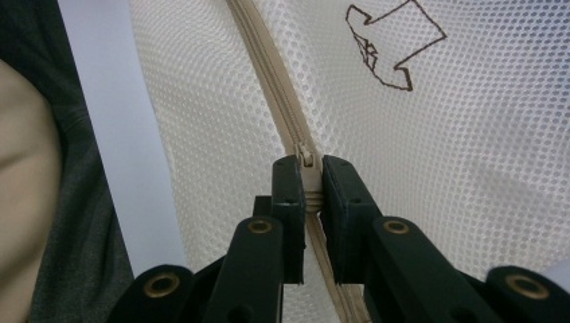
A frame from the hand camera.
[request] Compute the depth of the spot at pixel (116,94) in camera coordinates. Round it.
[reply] That's 17 centimetres.
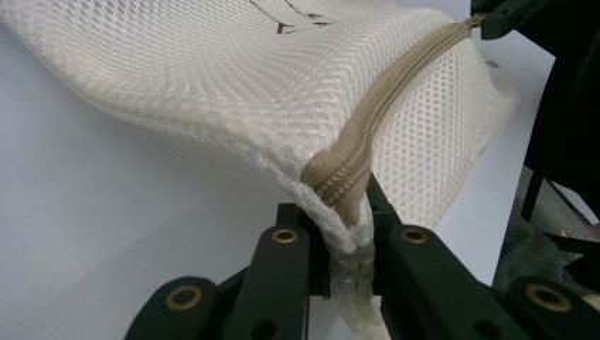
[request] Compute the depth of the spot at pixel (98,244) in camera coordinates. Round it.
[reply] That's 10 centimetres.
